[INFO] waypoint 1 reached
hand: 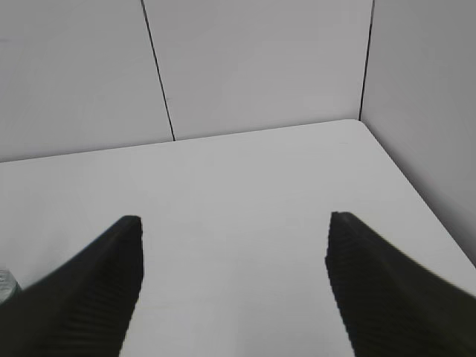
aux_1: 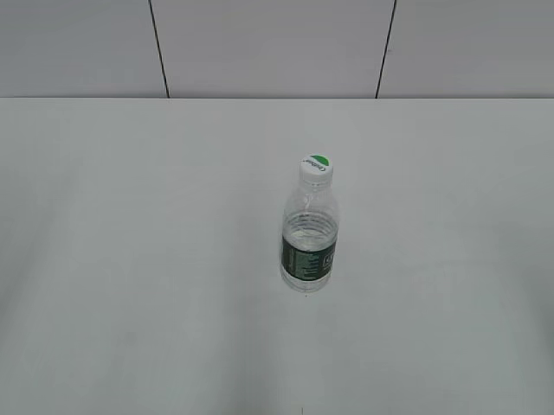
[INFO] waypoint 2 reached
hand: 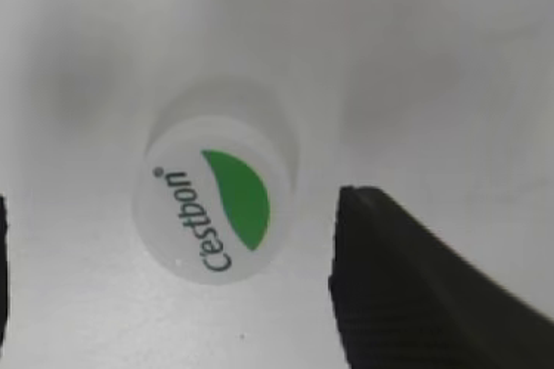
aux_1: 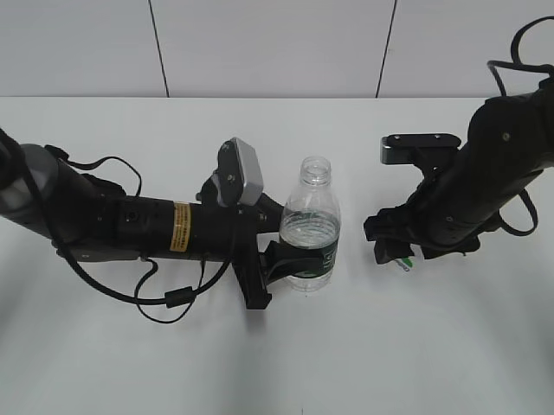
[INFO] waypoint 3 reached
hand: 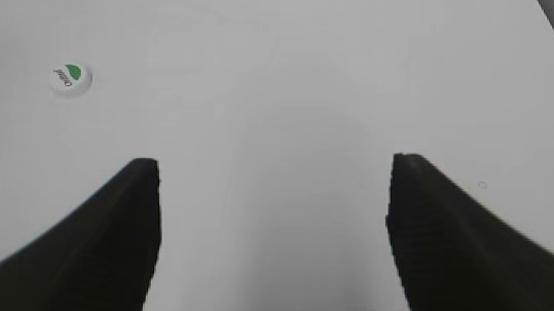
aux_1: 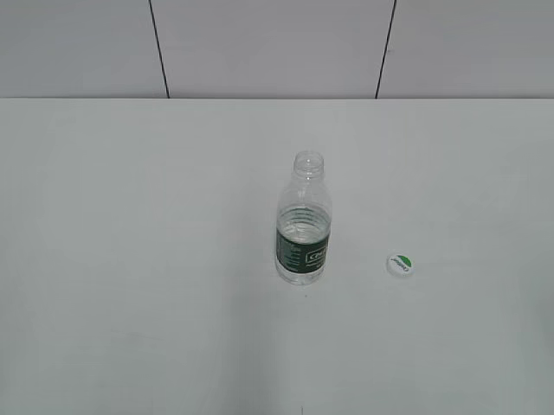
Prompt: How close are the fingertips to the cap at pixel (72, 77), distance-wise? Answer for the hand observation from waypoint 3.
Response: My estimate: 0.334 m.

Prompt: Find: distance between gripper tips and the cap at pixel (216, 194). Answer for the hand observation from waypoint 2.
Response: 0.028 m in a straight line.

